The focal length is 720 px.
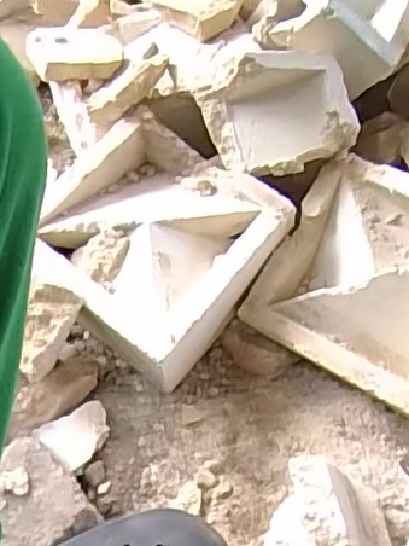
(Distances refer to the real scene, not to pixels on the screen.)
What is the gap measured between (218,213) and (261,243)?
54mm

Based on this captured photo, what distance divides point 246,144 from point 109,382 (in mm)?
260

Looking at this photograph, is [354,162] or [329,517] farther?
[354,162]

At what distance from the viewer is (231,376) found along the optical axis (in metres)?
0.704

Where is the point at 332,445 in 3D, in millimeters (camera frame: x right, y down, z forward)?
(113, 151, 642)

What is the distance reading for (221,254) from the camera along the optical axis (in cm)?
67.1

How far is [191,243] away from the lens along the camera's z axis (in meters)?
0.678

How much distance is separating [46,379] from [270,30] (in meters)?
0.411

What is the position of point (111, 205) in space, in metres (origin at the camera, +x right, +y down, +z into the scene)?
(-0.091, -0.066, 0.706)

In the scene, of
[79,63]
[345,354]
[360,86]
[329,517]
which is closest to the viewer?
[329,517]

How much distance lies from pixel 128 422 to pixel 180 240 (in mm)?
170

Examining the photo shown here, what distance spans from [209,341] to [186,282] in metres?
0.072

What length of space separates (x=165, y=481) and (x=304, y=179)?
1.008 feet

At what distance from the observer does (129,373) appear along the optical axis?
0.698 metres

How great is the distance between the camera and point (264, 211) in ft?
2.170

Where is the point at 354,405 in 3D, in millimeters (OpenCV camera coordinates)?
(137, 121, 664)

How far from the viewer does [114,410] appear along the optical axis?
0.663 m

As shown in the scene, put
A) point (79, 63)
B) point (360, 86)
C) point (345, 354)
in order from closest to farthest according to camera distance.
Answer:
point (345, 354) < point (360, 86) < point (79, 63)

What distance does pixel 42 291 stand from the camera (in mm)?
620

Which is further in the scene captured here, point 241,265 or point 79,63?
point 79,63

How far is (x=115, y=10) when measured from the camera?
0.948m

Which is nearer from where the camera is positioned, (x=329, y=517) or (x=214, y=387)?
(x=329, y=517)

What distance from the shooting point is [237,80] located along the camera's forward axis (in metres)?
0.661
